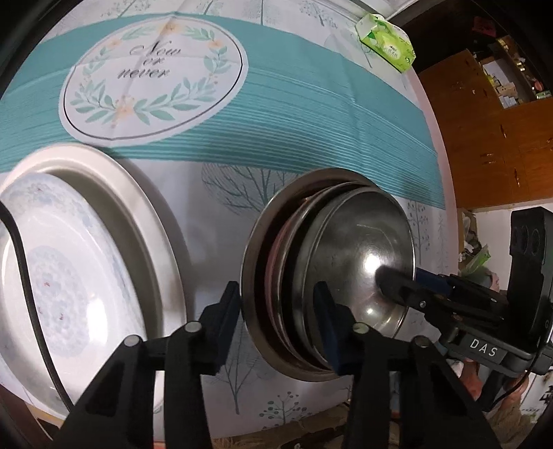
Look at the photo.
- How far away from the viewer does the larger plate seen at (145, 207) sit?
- 4.5 inches.
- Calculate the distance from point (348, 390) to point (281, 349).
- 6.5 inches.
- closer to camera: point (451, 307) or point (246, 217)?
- Point (451, 307).
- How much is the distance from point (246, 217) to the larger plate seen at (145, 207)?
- 2.9 inches.
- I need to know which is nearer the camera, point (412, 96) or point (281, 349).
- Point (281, 349).
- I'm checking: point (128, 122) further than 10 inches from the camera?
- No.
